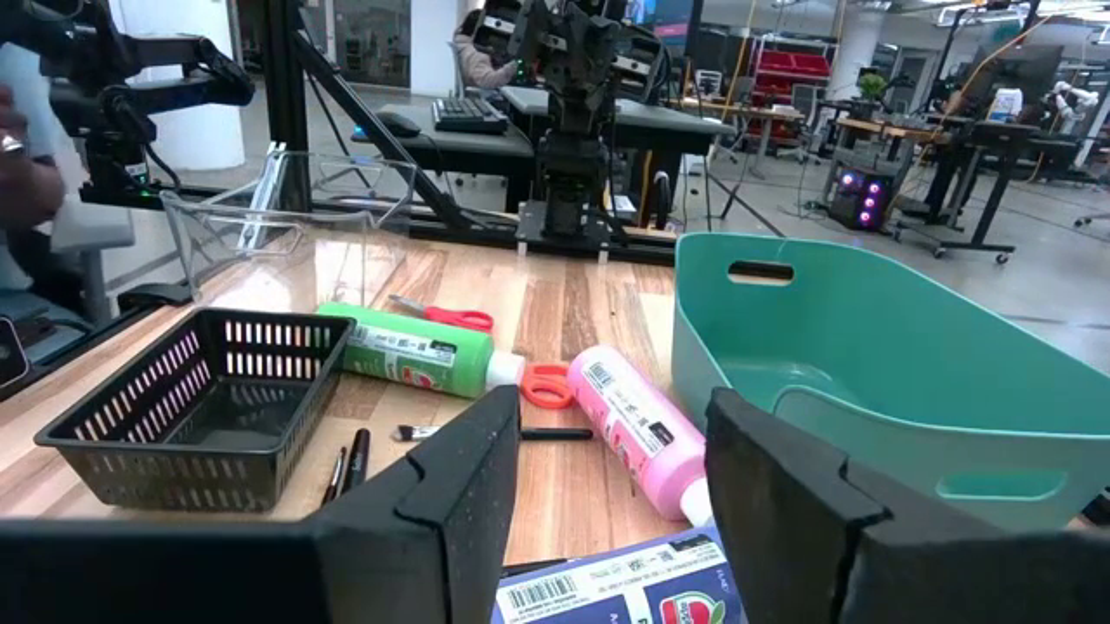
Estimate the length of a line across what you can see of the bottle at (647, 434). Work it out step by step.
Actual size ≈ 4.5 cm
Edge pixels: (620, 456), (678, 412)
Size in pixels = sqrt((678 - 620)^2 + (456 - 412)^2) = 73 px
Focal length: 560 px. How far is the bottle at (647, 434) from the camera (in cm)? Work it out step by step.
Depth = focal length * actual size / size in pixels = 560 * 4.5 / 73 = 34.5 cm
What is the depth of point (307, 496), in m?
0.320
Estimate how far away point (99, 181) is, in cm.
72.3
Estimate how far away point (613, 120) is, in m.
0.710
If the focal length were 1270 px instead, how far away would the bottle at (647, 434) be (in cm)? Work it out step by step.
Depth = focal length * actual size / size in pixels = 1270 * 4.5 / 73 = 78.3 cm
